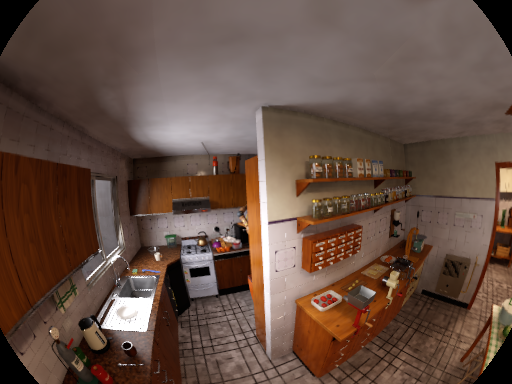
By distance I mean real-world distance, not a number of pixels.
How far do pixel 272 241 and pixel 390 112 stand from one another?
56.81 inches

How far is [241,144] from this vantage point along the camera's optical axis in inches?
93.83

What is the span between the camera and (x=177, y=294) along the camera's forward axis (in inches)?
80.74

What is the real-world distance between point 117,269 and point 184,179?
1619mm

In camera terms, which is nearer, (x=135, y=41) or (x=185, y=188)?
(x=135, y=41)

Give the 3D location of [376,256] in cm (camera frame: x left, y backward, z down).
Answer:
(-156.1, -178.2, 83.6)

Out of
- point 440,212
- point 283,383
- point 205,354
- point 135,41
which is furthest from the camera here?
point 440,212

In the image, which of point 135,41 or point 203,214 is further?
point 203,214

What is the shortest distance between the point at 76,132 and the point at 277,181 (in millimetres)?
1729

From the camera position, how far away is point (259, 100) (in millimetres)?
1058

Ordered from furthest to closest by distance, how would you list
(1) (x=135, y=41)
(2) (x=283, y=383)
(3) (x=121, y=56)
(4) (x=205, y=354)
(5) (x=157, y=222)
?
(5) (x=157, y=222)
(4) (x=205, y=354)
(2) (x=283, y=383)
(3) (x=121, y=56)
(1) (x=135, y=41)

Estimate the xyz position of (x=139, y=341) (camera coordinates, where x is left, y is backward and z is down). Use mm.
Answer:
(779, -669, 1000)

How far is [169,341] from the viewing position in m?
1.089

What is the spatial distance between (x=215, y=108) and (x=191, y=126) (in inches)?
17.16

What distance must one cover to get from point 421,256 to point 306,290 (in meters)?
1.725

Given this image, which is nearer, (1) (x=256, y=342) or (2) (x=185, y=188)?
(1) (x=256, y=342)

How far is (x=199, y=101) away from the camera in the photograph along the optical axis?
3.250ft

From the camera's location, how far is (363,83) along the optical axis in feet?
2.414

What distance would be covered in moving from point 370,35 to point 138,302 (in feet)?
7.563

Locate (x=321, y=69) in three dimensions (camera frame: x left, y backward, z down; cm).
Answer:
(-32.5, -67.5, -60.7)

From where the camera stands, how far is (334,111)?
120.9 cm

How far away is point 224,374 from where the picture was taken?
106.6 cm

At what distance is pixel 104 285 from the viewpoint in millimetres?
1071
